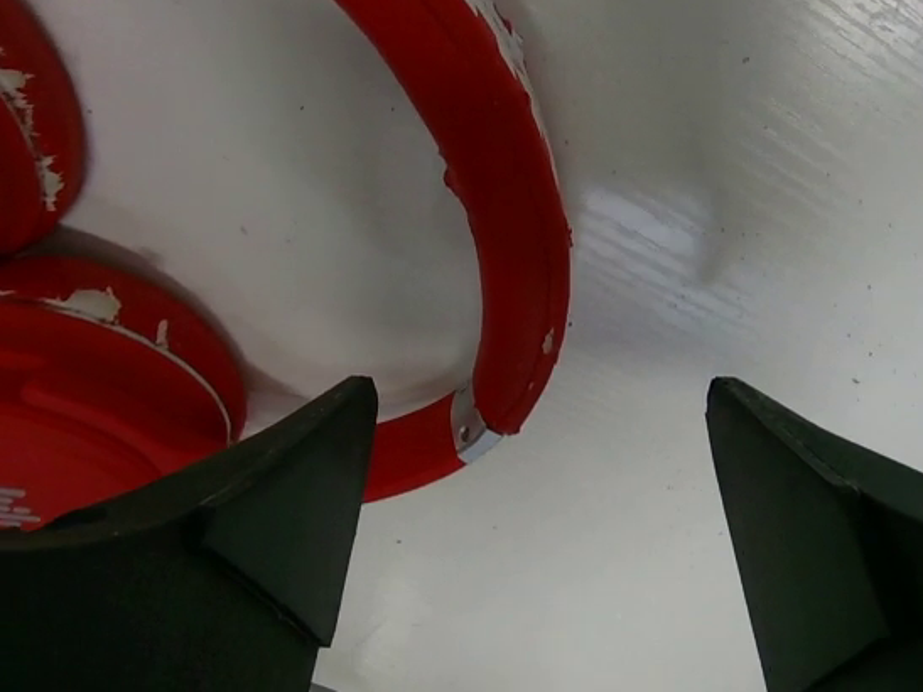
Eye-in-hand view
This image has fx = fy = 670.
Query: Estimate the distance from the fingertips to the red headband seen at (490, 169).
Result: 5.3 cm
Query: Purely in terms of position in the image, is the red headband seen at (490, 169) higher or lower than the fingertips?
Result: Higher
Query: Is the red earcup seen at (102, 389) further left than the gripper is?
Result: Yes
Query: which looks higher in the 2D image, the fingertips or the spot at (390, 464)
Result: The fingertips
